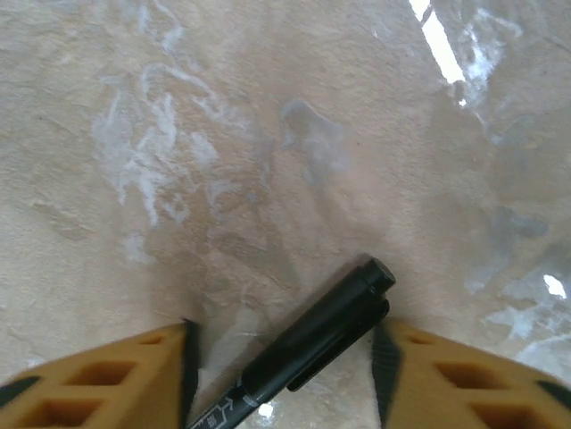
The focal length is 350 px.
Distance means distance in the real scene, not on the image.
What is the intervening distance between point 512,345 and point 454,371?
3.1cm

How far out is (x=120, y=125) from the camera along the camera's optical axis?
76 millimetres

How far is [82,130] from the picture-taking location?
0.077 meters

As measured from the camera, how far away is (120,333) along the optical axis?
0.311ft

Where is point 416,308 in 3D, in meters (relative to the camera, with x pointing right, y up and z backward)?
(0.033, -0.024, -0.089)

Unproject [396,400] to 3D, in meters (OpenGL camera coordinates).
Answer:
(0.024, -0.041, -0.076)

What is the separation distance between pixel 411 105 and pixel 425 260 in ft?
0.120

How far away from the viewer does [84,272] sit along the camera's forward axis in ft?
0.288

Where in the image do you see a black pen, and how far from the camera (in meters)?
(330, 343), 0.086 meters

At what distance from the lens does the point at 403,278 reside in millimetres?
86

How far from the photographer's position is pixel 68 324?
93 millimetres

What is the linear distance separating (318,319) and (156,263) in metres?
0.042

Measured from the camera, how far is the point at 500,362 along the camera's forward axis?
69 millimetres

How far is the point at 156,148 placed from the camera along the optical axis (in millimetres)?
78

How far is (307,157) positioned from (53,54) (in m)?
0.057
